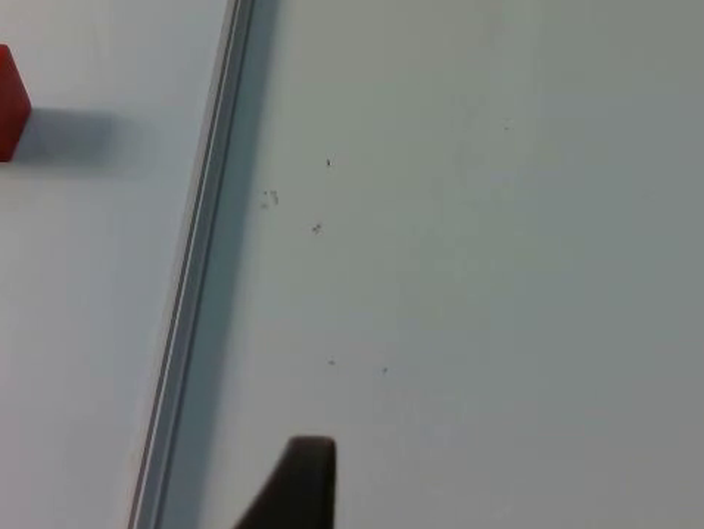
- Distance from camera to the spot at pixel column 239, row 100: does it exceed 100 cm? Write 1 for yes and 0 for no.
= 0
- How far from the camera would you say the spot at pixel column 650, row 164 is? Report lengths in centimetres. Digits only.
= 53.3
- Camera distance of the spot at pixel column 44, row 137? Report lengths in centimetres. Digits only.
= 56.0
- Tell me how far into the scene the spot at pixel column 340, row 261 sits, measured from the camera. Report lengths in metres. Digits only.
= 0.496
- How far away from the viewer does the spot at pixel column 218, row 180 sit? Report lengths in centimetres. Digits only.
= 53.5
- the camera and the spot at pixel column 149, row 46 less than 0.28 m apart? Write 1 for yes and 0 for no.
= 0
